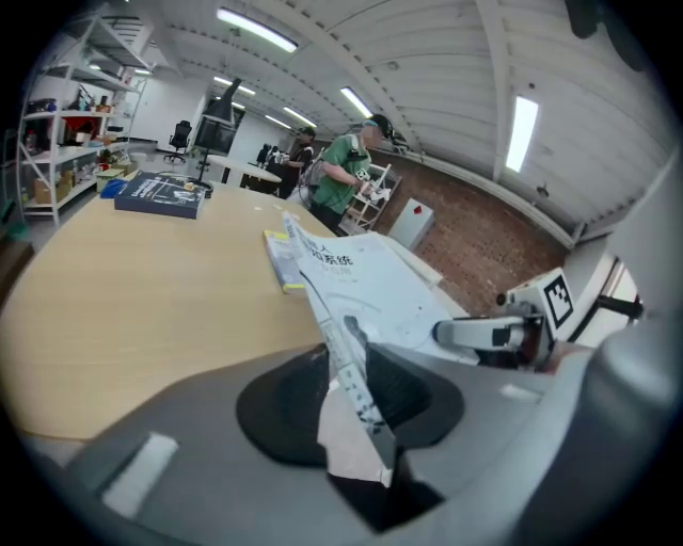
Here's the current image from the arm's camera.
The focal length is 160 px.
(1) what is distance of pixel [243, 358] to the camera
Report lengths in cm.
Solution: 17cm
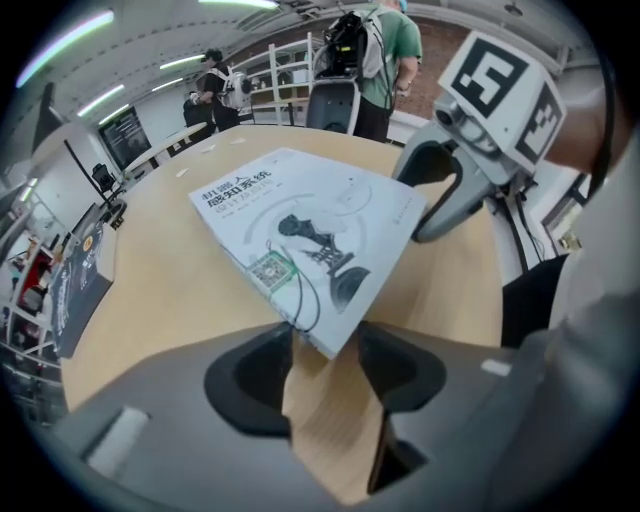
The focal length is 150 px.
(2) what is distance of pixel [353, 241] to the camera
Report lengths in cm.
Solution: 12cm
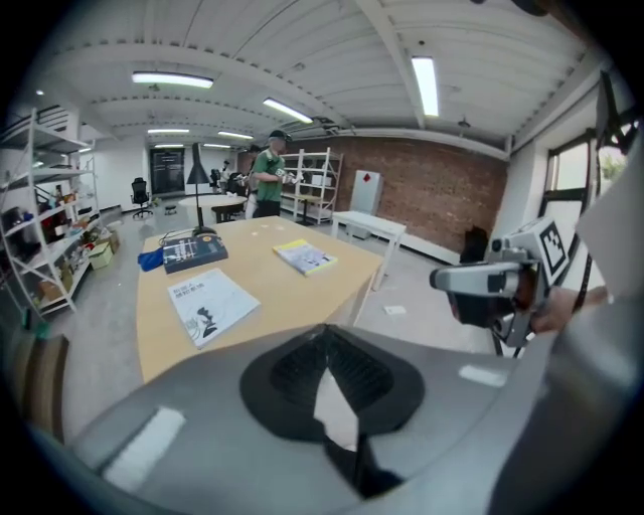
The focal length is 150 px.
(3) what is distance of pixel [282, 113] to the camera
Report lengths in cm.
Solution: 301cm
